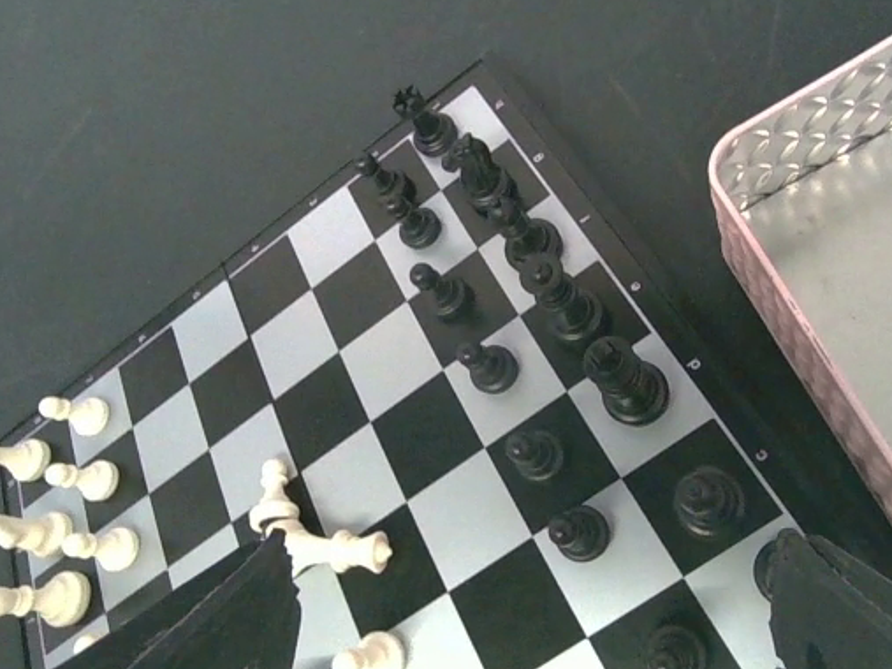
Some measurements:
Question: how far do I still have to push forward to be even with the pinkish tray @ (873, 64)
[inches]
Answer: The pinkish tray @ (873, 64) is 5 in ahead.

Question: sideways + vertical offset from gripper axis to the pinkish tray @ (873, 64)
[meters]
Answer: Aligning the claw with the pinkish tray @ (873, 64) in the gripper's frame takes 0.09 m right and 0.06 m up.

